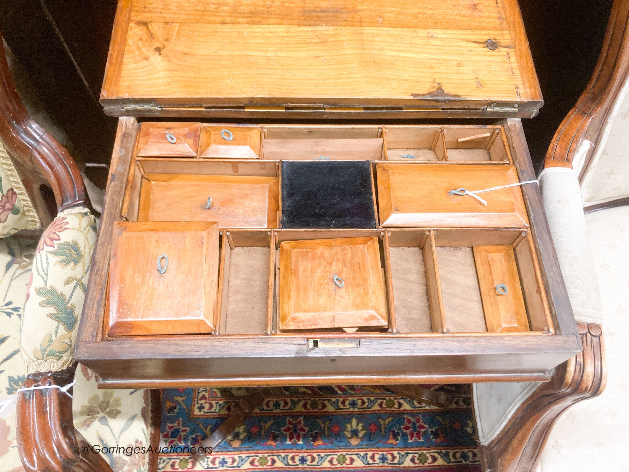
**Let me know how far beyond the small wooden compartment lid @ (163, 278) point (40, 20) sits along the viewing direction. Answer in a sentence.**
Along the depth axis, point (40, 20) lies beyond the small wooden compartment lid @ (163, 278) by 14.7 centimetres.

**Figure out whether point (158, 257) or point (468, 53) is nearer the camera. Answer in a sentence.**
In the comparison between point (468, 53) and point (158, 257), the closer to the camera is point (158, 257).

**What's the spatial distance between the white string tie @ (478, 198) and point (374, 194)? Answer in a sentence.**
The direct distance between the white string tie @ (478, 198) and point (374, 194) works out to 10.1 centimetres.

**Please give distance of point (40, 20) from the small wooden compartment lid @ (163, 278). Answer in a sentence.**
Between point (40, 20) and the small wooden compartment lid @ (163, 278), the distance is 38.2 centimetres.

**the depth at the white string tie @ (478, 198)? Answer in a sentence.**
In camera coordinates, the white string tie @ (478, 198) has a depth of 46.5 centimetres.

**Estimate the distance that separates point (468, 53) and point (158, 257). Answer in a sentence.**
The direct distance between point (468, 53) and point (158, 257) works out to 37.2 centimetres.

